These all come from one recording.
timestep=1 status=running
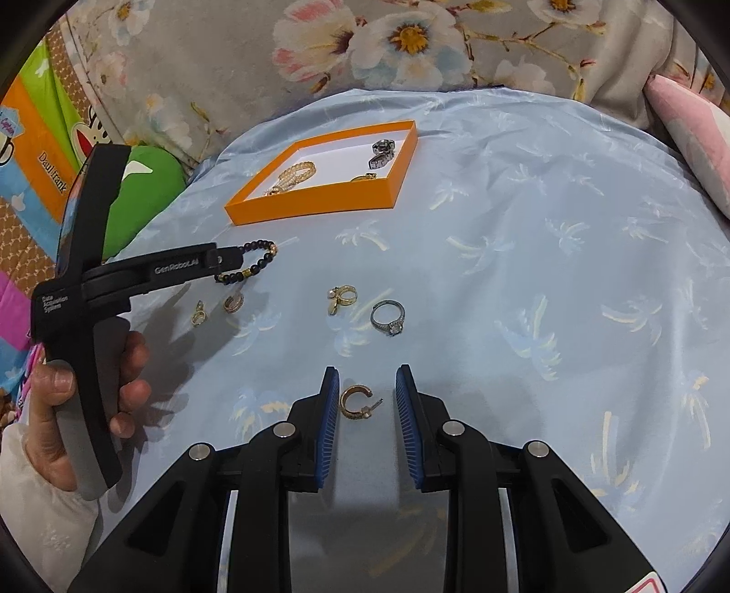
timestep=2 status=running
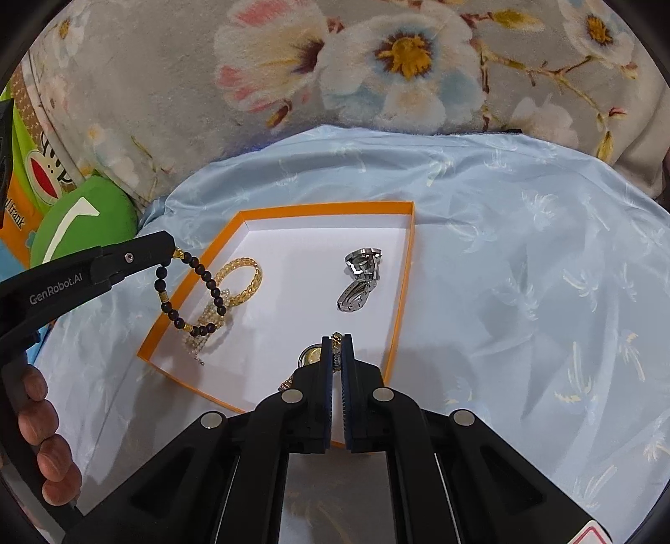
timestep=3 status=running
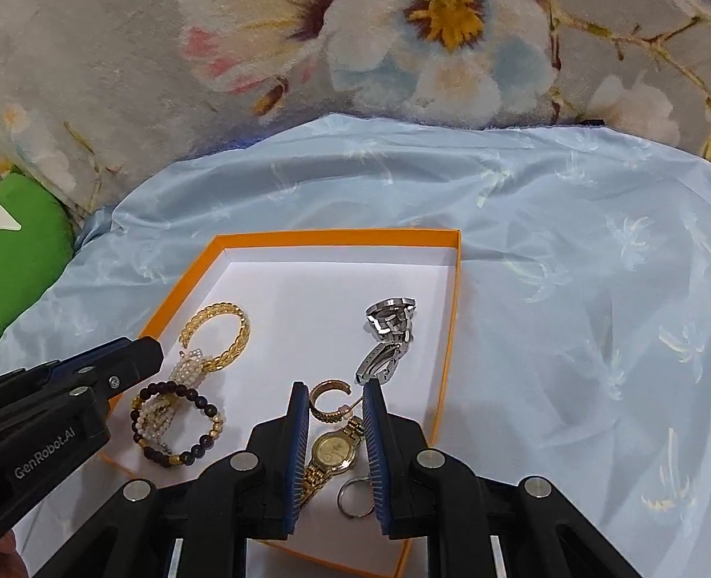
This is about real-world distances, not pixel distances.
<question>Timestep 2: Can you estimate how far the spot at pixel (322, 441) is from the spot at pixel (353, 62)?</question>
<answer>36.3 cm</answer>
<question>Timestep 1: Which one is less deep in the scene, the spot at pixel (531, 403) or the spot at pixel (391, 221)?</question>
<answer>The spot at pixel (531, 403)</answer>
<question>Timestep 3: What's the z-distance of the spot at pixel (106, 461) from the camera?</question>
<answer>17.6 cm</answer>
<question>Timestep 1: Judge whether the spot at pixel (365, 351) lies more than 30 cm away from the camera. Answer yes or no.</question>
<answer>No</answer>
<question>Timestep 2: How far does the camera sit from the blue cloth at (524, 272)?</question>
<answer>16.8 cm</answer>
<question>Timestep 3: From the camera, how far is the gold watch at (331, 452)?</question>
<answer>16.1 cm</answer>
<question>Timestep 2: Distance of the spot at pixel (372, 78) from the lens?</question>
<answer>25.2 cm</answer>
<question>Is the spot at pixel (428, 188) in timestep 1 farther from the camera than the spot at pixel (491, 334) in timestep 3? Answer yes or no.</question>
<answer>Yes</answer>
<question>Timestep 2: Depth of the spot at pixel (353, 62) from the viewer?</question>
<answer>23.7 cm</answer>
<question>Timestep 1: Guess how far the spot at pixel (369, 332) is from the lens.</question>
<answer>16.4 cm</answer>
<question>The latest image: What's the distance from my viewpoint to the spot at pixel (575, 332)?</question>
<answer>18.0 cm</answer>
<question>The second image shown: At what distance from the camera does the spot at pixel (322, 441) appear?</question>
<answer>6.4 cm</answer>
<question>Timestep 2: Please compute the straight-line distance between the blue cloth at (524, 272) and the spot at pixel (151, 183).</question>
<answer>63.7 cm</answer>
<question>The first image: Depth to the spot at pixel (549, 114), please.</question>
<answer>30.0 cm</answer>
